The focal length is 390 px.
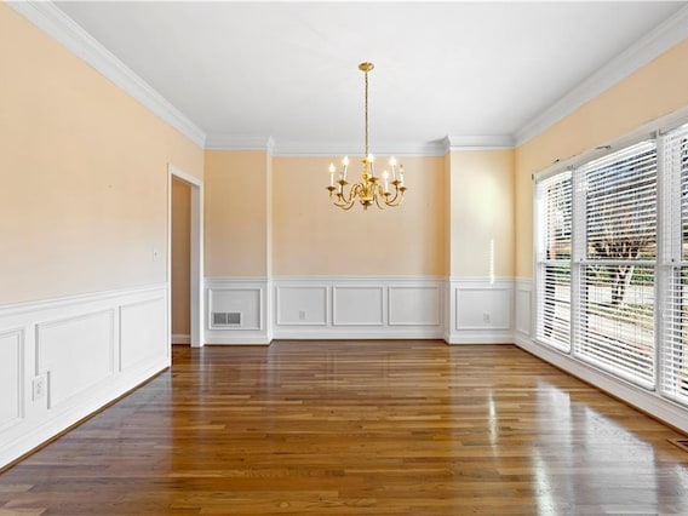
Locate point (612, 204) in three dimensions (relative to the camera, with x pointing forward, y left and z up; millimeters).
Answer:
(3533, -2429, 487)

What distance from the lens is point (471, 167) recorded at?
18.0 ft

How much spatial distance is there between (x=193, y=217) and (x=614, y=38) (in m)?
4.90

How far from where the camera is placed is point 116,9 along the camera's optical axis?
8.65 ft

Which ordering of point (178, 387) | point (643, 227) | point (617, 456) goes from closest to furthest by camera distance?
point (617, 456) → point (643, 227) → point (178, 387)

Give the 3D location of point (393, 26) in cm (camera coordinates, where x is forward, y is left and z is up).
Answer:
(281, -35, 166)

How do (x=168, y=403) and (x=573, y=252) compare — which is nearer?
(x=168, y=403)

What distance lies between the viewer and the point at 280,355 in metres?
4.84

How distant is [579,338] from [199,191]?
193 inches

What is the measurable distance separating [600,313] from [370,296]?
2896mm

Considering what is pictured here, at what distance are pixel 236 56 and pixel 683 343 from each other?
400 cm

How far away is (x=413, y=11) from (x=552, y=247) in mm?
3130

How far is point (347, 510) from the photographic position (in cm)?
190

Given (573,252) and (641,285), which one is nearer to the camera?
(641,285)

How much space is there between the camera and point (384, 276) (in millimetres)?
5737

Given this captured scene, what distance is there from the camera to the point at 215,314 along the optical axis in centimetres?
549

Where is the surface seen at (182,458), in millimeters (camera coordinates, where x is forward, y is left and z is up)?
(2386, 977, -1212)

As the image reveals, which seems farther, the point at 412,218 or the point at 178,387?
the point at 412,218

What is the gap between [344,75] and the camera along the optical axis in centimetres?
356

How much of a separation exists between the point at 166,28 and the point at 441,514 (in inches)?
138

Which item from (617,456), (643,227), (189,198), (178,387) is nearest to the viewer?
(617,456)

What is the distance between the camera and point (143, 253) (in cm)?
388

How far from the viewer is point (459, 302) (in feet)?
17.9
